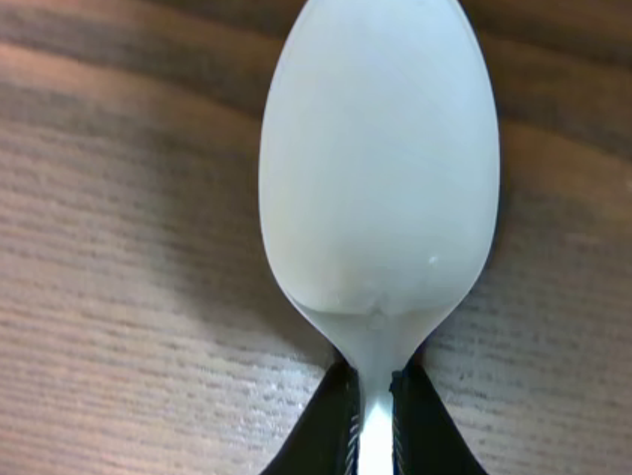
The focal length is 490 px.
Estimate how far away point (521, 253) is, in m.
0.086
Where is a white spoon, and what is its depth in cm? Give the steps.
Location: (382, 142)
Edge pixels: (261, 215), (494, 215)
Size in pixels = 494 - 261 = 233 px
Real size ≈ 3.9 cm
Depth = focal length · real size / size in pixels = 490 · 3.9 / 233 = 8.2 cm
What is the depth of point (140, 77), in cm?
7.6
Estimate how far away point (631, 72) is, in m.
0.073
